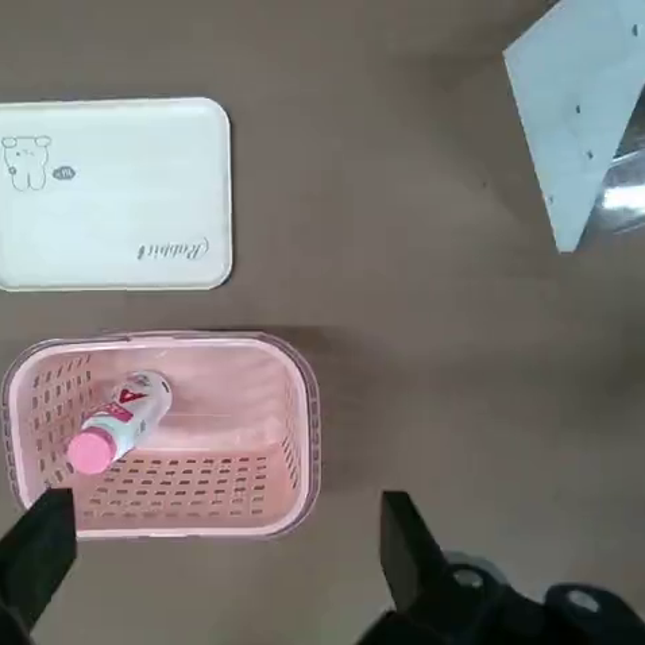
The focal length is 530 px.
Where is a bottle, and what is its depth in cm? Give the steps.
Pixel: (141, 401)
Edge pixels: (102, 406), (136, 441)
Size in pixels = sqrt((136 - 102)**2 + (441 - 406)**2) = 49 px
Actual size ~ 4.8 cm
Distance = focal length * actual size / size in pixels = 530 * 4.8 / 49 = 51.9 cm
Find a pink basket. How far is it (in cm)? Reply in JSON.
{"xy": [227, 468], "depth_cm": 62.6}
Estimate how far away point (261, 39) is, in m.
0.60
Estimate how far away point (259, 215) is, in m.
0.63
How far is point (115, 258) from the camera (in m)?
0.64
